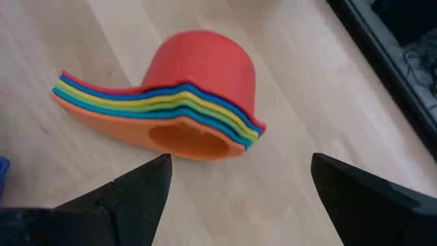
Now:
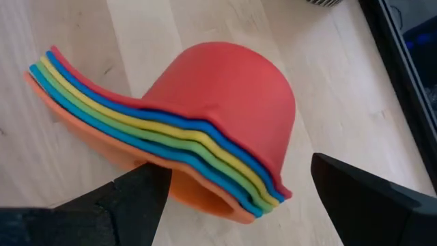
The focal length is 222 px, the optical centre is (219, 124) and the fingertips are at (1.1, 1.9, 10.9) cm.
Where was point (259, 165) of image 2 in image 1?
[234, 107]
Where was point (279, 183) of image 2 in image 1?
[253, 118]
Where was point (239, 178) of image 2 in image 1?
[223, 118]
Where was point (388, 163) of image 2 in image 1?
[362, 108]
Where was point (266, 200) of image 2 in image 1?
[248, 132]
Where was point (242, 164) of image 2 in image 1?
[221, 107]
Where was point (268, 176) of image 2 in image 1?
[243, 114]
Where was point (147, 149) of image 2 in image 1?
[154, 117]
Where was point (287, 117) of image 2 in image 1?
[250, 73]
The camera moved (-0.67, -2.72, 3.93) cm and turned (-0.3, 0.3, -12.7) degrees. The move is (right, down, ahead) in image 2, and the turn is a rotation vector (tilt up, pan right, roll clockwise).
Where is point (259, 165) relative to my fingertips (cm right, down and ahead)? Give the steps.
In image 1: (234, 107)
Lens distortion: small
Corrected for the turn = (234, 107) rotated by (0.3, -0.3, 12.7) degrees = (236, 109)
Shift in y = 109 - 165 = -56 px
Pixels from centre = 109 - 124 = -15 px
Depth = (focal length · move down - pixels from centre · move ahead) / shift = (222 · (-2.72) - (-15) · 3.93) / (-56) = (-603.84 - (-58.95)) / (-56) = -544.89 / (-56) = 9.7 cm
Right of the camera = (x - centre x) · depth / focal length = (259 - 219) · 9.7 / 222 = 1.7 cm
Down from the camera = (y - centre y) · depth / focal length = (165 - 124) · 9.7 / 222 = 1.8 cm
Offset = (right, down, depth) - fingertips = (1.7, 1.8, 9.7) - (1.1, 1.9, 10.9) = (0.6, -0.1, -1.2) cm
If I closed now, would that point be between the fingertips? yes
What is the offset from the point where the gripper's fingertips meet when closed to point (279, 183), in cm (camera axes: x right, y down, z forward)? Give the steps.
In image 1: (253, 118)
Lens distortion: small
Corrected for the turn = (253, 118) rotated by (0.3, -0.3, 12.7) degrees = (252, 124)
Shift in y = 124 - 183 = -59 px
Pixels from centre = 124 - 124 = 0 px
Depth = (focal length · move down - pixels from centre · move ahead) / shift = (222 · (-2.72) - 0 · 3.93) / (-59) = (-603.84 - 0) / (-59) = -603.84 / (-59) = 10.2 cm
Right of the camera = (x - centre x) · depth / focal length = (279 - 219) · 10.2 / 222 = 2.8 cm
Down from the camera = (y - centre y) · depth / focal length = (183 - 124) · 10.2 / 222 = 2.7 cm
Offset = (right, down, depth) - fingertips = (2.8, 2.7, 10.2) - (1.1, 1.9, 10.9) = (1.7, 0.8, -0.7) cm
If I closed now, would that point be between the fingertips? yes
